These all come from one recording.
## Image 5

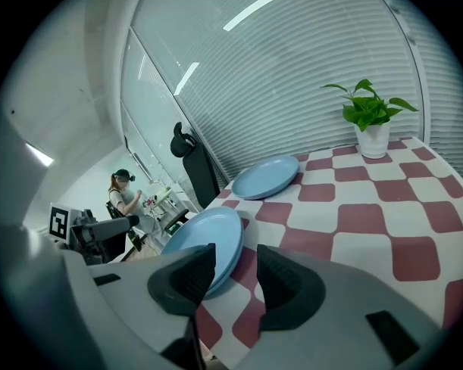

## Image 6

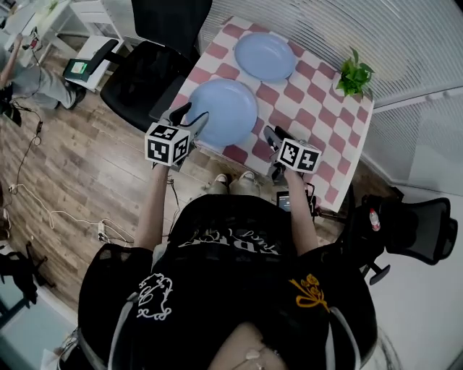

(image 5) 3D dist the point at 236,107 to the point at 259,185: 0.389 m.
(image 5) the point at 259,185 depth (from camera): 0.399 m.
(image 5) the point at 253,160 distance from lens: 0.632 m.
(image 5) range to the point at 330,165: 0.271 m.
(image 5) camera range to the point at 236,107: 0.486 m.
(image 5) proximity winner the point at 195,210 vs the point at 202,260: The point at 202,260.
